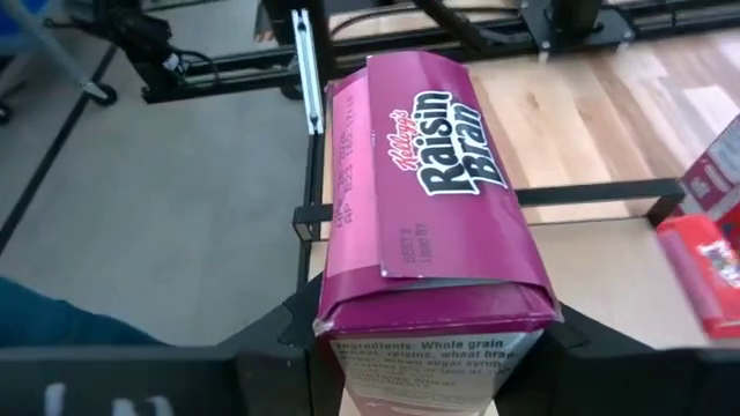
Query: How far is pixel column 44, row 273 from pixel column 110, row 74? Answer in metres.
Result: 1.366 m
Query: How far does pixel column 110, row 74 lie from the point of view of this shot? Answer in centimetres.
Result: 226.7 cm
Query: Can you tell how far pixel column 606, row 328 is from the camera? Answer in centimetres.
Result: 6.5 cm
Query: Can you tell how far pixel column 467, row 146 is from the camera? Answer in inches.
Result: 3.2 in
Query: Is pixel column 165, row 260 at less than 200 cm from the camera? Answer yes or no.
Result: yes
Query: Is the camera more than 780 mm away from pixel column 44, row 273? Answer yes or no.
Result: yes
